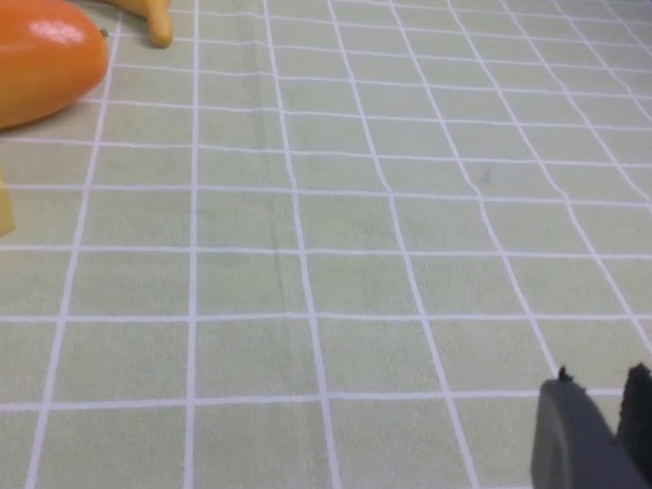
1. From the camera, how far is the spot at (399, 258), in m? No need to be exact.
Close to 0.32 m.
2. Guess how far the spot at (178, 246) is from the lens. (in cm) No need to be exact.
Its depth is about 30 cm.
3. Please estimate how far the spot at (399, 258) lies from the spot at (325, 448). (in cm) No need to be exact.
The distance is about 11 cm.
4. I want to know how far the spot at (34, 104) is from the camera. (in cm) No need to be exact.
Approximately 34 cm.
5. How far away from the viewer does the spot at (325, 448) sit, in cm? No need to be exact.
Estimated at 24 cm.
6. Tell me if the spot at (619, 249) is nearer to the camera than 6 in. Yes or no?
no
